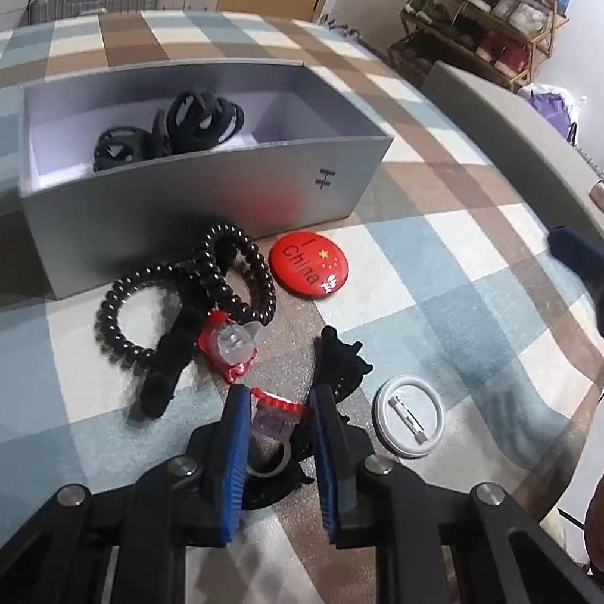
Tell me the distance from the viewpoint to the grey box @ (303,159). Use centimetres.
16 centimetres.
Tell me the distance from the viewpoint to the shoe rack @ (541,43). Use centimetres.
85 centimetres.
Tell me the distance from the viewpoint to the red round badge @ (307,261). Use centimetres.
19 centimetres.
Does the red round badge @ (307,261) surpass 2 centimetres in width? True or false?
true
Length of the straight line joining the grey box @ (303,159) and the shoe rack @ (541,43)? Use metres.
Roughly 1.54 metres in a straight line.
